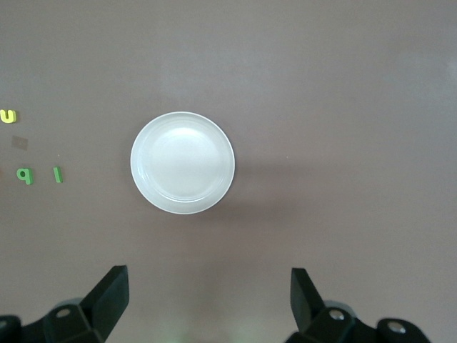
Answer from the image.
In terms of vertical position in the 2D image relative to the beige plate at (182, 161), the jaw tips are further down.
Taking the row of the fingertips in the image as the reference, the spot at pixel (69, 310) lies below it.
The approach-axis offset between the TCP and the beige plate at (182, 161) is 15 in.
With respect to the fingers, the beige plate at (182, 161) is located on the left.
